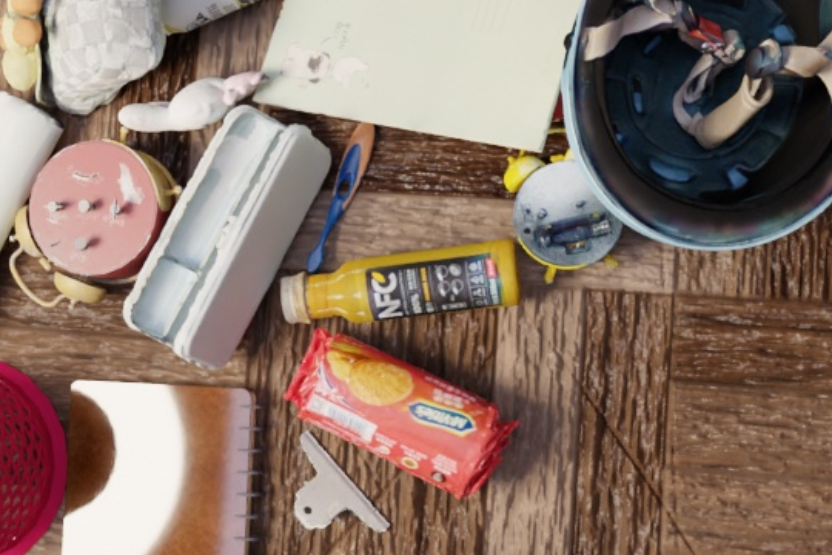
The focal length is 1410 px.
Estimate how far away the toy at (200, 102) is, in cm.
116.6
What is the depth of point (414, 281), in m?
1.094
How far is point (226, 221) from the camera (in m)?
1.065
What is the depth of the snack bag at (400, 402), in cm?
110.4
